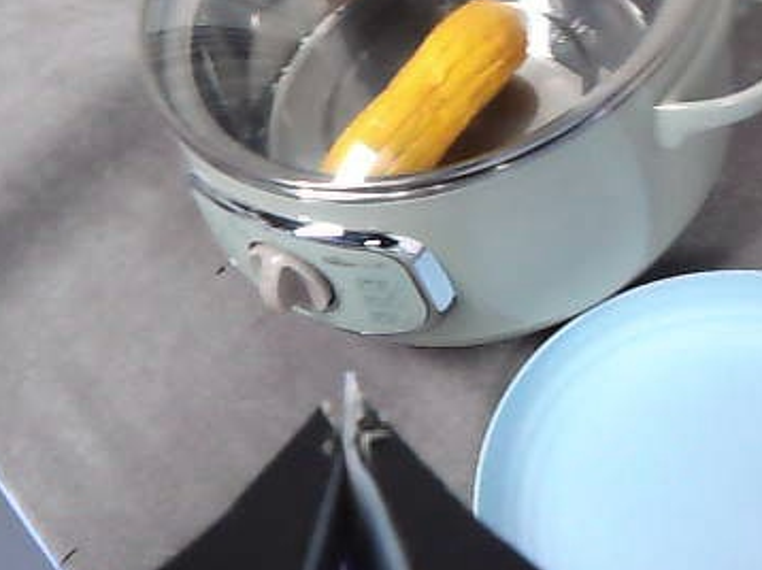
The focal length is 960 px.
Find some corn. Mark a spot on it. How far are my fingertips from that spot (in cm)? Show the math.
Where the fingertips would meet: at (346, 428), depth ≈ 13.4 cm
Corn: at (460, 66), depth ≈ 41.4 cm
Ahead = object depth − fingertip depth = 41.4 − 13.4 = 28.0 cm
Right of the fingertips ≈ 4.9 cm
Down from the fingertips ≈ -10.2 cm
Straight-line distance = √(ahead² + right² + down²) = √(28.0² + 4.9² + (-10.2)²) = 30.2 cm
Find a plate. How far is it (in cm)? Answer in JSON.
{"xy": [739, 447], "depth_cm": 37.8}
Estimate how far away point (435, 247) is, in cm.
35.3
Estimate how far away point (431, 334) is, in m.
0.41
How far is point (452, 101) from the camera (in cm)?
41.4
